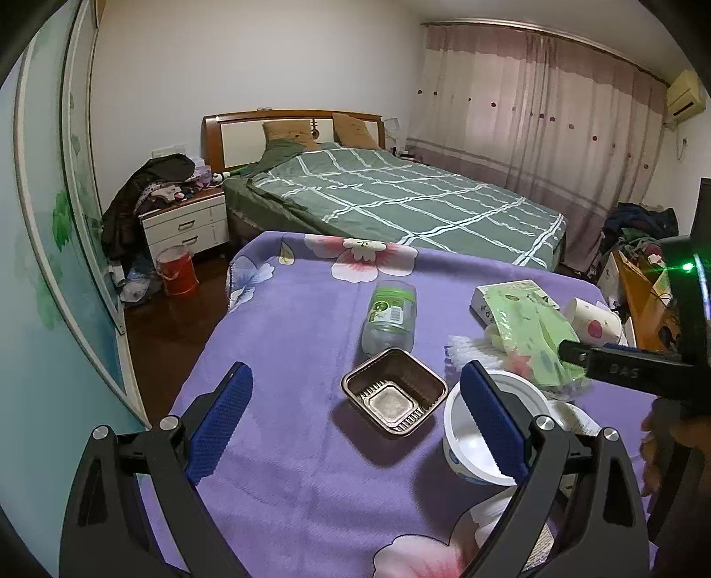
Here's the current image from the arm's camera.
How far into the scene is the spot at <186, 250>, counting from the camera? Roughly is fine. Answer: The depth is 1.44m.
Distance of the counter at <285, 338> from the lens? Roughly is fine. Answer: It's about 0.28m away.
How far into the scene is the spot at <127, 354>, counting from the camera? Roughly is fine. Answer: Approximately 1.01m.
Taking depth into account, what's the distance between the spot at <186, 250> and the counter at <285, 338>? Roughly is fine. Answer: 1.52m or so.
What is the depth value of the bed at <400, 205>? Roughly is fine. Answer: Close to 1.25m.
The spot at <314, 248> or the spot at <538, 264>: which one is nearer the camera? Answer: The spot at <314, 248> is closer to the camera.
